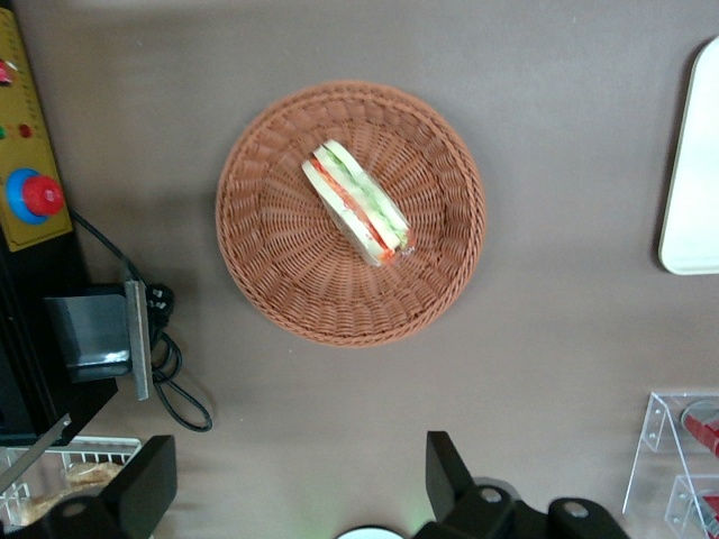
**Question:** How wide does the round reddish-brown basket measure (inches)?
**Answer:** 11.4

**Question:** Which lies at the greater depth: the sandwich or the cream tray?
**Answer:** cream tray

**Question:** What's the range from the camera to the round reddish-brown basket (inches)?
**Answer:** 20.7

